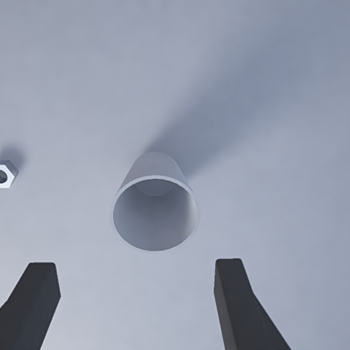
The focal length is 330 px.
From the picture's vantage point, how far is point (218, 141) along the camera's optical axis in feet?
1.151

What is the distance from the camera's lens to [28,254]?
395 mm

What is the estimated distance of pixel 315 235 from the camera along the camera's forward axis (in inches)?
16.11

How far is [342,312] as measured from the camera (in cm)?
46.8

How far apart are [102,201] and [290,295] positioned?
288mm

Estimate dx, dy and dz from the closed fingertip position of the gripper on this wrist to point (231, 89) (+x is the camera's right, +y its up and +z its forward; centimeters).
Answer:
(7.0, 12.3, 21.5)

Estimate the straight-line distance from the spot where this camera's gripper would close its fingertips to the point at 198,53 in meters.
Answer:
0.253

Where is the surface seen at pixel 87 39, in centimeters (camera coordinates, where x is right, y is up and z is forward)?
(-8.2, 12.6, 30.2)

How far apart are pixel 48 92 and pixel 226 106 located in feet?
0.585

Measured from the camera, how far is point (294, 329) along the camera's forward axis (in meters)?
0.476

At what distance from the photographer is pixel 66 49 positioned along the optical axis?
305mm

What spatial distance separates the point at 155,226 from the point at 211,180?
0.088 meters

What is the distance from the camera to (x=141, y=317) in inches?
17.67

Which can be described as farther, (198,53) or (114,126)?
(114,126)

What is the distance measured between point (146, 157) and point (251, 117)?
0.386 ft

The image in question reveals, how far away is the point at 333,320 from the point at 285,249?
0.518 ft

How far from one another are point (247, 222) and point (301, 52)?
197 millimetres

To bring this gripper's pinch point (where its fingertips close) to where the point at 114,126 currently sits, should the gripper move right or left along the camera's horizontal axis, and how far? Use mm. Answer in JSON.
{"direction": "left", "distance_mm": 50}

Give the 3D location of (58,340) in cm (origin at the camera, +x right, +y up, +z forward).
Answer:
(-16.5, -23.3, 45.8)

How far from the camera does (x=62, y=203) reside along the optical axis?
1.214 ft

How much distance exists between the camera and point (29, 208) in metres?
0.370

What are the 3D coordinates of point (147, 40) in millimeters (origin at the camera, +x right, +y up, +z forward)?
(-26, 126, 306)
